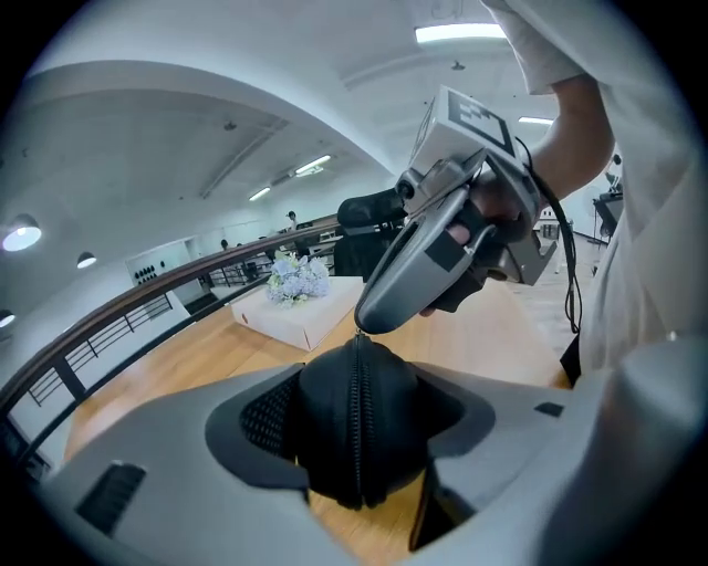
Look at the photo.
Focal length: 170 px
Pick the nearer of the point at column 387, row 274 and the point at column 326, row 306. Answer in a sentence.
Between the point at column 387, row 274 and the point at column 326, row 306, the one more in the foreground is the point at column 387, row 274.
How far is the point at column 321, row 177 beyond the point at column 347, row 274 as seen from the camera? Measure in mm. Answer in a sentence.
Relative to the camera, the point at column 321, row 177 is deeper than the point at column 347, row 274 by 3823 mm.
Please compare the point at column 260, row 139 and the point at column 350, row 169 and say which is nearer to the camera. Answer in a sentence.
Between the point at column 260, row 139 and the point at column 350, row 169, the one that comes first in depth is the point at column 260, row 139.
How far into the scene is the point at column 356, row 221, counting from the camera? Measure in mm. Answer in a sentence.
The point at column 356, row 221 lies at roughly 750 mm from the camera.
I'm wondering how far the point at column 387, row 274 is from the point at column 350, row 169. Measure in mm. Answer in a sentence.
The point at column 387, row 274 lies at a distance from the point at column 350, row 169 of about 5375 mm.
